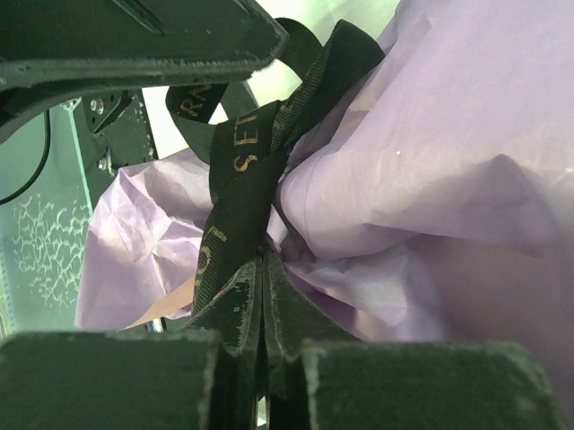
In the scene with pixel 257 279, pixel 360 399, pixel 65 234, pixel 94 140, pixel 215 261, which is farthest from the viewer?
pixel 65 234

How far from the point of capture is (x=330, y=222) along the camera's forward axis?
0.360 feet

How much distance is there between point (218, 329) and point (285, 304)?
0.021 m

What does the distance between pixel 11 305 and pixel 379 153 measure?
27.21 inches

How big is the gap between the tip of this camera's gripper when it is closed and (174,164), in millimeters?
78

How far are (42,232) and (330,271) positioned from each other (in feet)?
1.492

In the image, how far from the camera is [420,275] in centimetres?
15.1

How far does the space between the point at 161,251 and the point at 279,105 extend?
9.8cm

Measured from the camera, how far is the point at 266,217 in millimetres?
137

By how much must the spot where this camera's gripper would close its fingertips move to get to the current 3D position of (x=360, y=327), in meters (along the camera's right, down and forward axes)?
(0.039, 0.028, 0.006)

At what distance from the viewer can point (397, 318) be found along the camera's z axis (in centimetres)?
15.3

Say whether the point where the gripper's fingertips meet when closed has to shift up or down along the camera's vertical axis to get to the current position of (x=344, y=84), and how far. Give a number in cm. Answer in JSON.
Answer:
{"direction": "up", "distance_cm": 6.2}

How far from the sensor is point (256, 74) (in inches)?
9.16

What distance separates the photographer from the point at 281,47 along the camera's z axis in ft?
0.369

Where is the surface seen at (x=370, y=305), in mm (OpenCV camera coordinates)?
(33, 36, 153)

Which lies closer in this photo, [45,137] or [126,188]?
[126,188]

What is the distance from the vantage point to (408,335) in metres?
0.152

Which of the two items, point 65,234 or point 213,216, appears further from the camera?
point 65,234

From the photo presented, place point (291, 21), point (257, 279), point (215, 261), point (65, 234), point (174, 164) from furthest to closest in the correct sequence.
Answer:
point (65, 234), point (174, 164), point (291, 21), point (215, 261), point (257, 279)

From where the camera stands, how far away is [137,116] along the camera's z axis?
31.5 cm

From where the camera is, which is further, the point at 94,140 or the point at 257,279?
the point at 94,140

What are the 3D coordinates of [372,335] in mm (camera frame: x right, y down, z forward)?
(34, 48, 155)

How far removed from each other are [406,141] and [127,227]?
159 millimetres

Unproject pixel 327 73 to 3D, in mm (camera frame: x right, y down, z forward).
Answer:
(14, -48, 133)

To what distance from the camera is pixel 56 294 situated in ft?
1.490

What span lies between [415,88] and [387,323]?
102mm

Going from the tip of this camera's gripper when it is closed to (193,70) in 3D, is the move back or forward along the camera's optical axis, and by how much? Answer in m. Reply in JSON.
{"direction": "back", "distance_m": 0.043}
